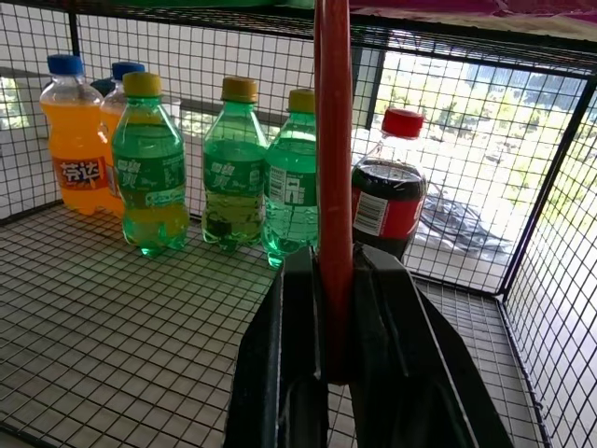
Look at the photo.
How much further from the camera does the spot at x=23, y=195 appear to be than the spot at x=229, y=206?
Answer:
3.5 inches
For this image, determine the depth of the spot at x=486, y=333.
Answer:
11.9 inches
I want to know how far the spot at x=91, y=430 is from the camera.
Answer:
7.6 inches
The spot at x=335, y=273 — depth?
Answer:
2.9 inches
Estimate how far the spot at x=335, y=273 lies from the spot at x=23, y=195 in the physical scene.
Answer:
18.6 inches
